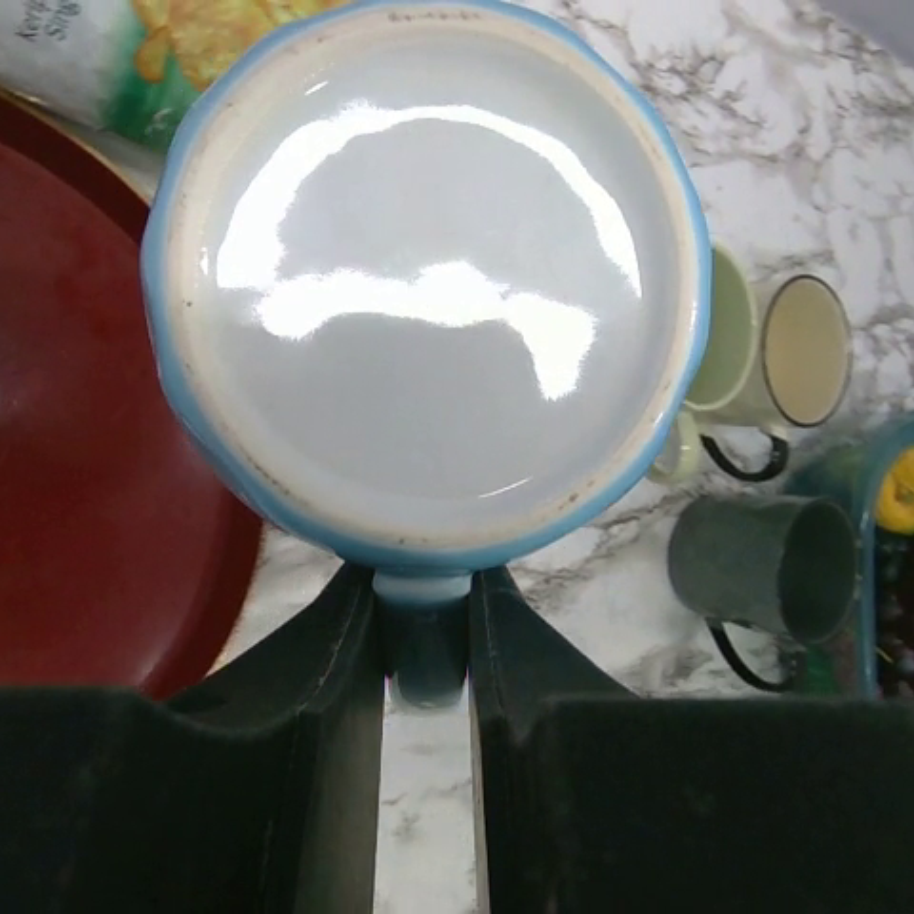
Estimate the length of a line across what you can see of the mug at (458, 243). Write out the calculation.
Real size ≈ 8.1 cm
Opposite edges: (241, 496), (610, 67)
Size in pixels = √((610 − 241)² + (496 − 67)²) = 566 px
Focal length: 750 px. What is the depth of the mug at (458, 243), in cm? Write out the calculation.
Distance = focal length × real size / size in pixels = 750 × 8.1 / 566 = 10.7 cm
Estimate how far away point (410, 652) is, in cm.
9.1
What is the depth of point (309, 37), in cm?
10.1
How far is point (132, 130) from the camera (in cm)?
27.4
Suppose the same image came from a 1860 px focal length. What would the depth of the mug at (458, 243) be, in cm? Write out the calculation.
Distance = focal length × real size / size in pixels = 1860 × 8.1 / 566 = 26.6 cm
